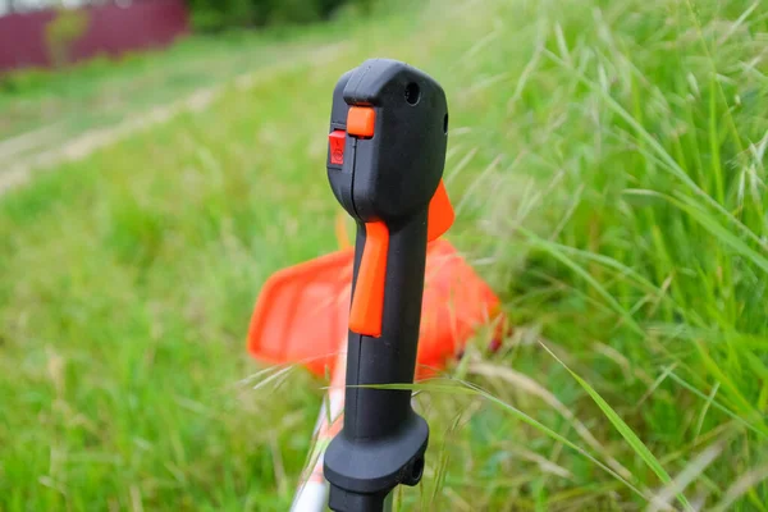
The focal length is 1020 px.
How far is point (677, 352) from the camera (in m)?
0.950
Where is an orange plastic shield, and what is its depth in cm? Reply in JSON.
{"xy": [325, 311], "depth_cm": 112.4}
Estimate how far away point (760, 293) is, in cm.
83.6
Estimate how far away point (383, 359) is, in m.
0.796
